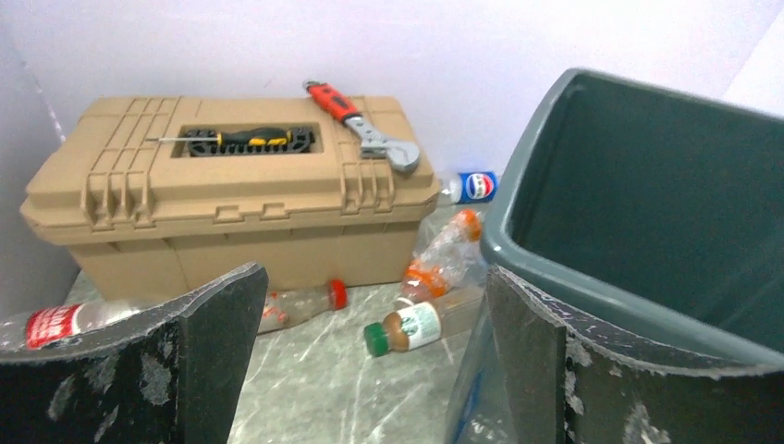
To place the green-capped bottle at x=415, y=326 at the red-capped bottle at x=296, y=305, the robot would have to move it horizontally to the left in the image.
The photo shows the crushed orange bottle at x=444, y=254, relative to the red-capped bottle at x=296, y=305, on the right.
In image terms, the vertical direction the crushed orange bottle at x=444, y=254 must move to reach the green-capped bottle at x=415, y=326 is down.
